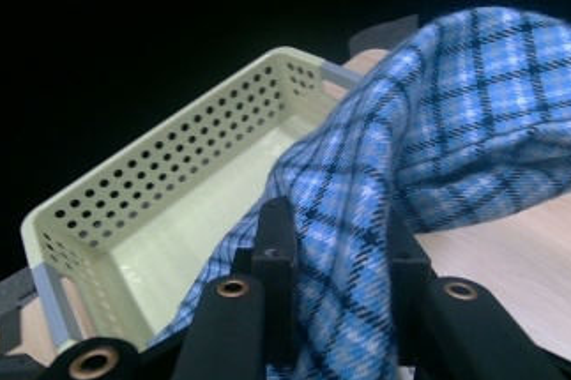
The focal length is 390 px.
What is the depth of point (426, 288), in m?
0.07
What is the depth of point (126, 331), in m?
0.31
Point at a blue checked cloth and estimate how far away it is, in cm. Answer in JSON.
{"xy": [494, 112], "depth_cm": 9.1}
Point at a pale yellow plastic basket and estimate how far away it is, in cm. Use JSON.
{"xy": [121, 237], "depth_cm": 38.3}
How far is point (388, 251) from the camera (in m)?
0.07
